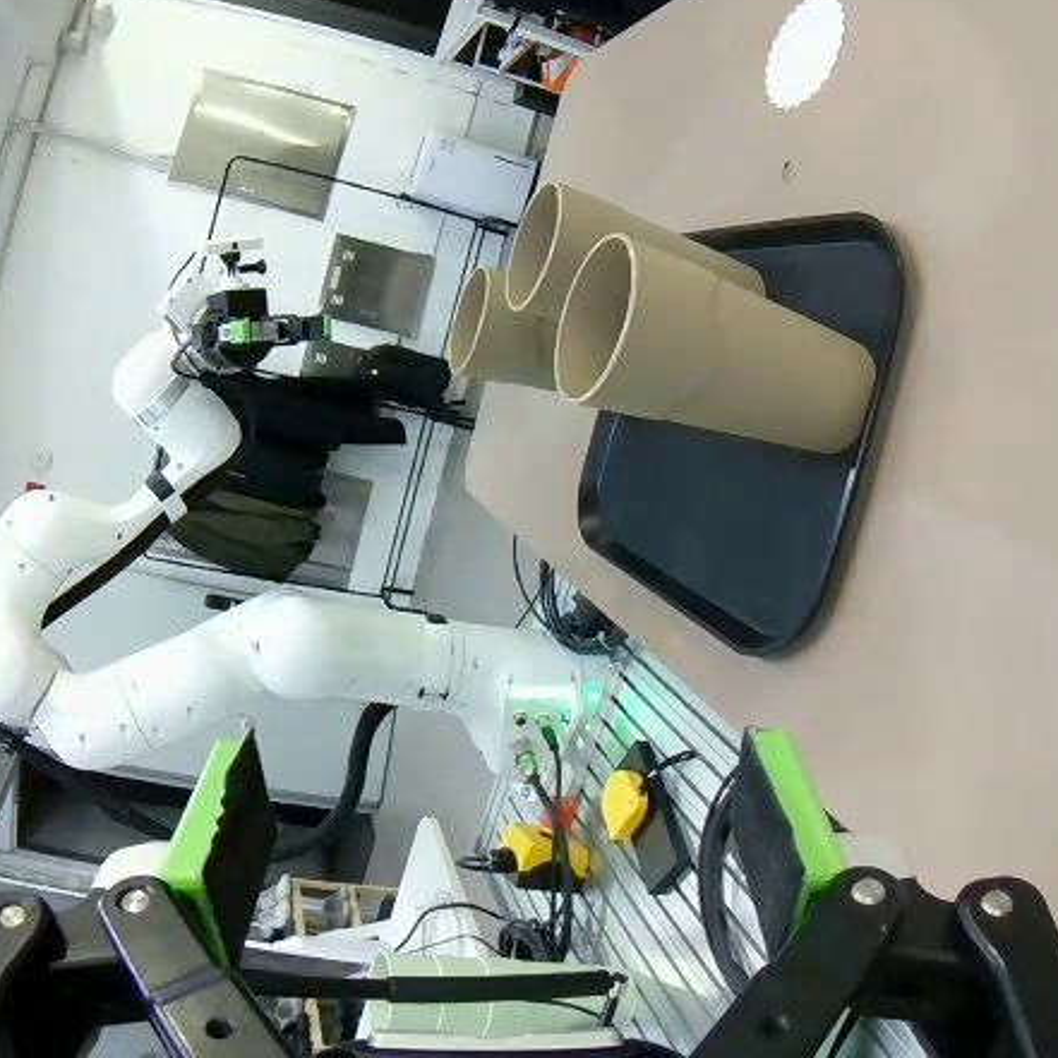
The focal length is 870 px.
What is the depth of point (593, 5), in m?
2.31
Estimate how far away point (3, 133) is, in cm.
354.2
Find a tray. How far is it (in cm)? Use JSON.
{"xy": [728, 524], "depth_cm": 55.2}
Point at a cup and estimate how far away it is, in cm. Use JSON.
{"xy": [663, 339], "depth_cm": 38.3}
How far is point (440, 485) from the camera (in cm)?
440.0
